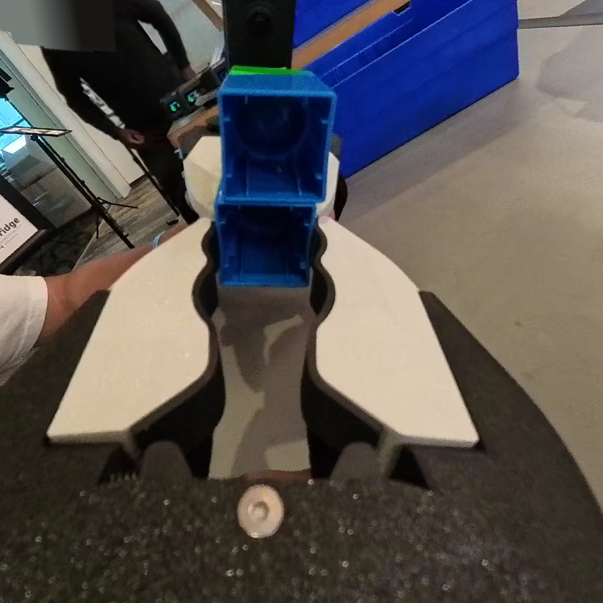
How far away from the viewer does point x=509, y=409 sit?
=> 73 mm
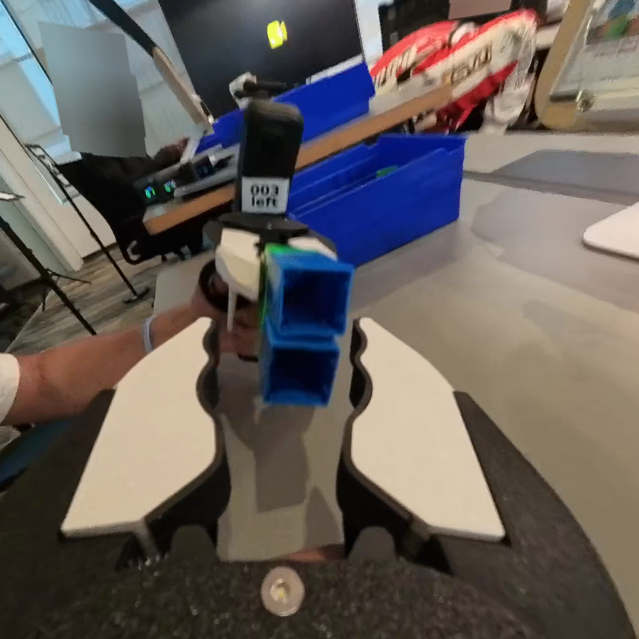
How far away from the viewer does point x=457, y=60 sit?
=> 1115 mm
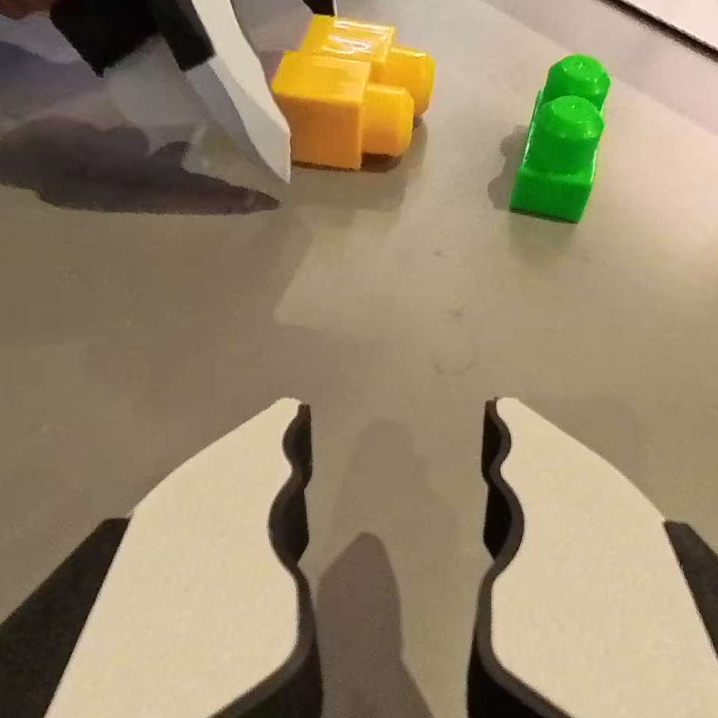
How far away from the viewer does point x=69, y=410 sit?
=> 217 mm
